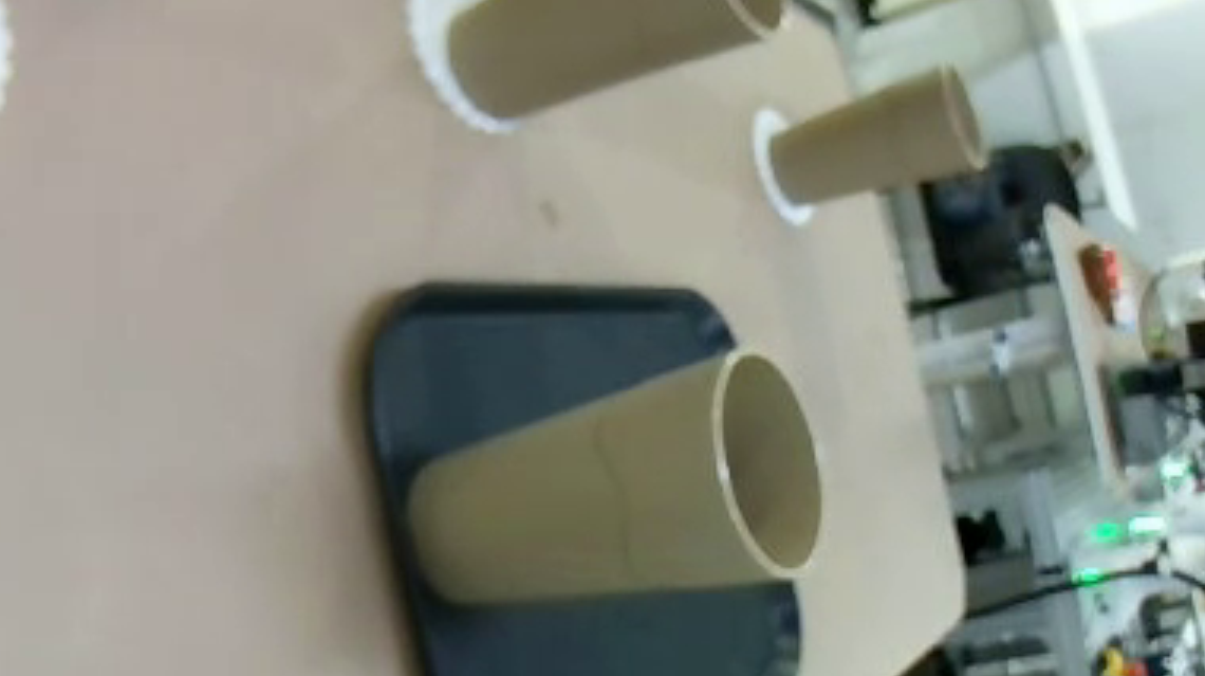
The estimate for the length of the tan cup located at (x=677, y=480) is 0.169 m.
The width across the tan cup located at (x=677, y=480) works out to 0.072 m.
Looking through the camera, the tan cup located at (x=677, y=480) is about 0.392 m away.
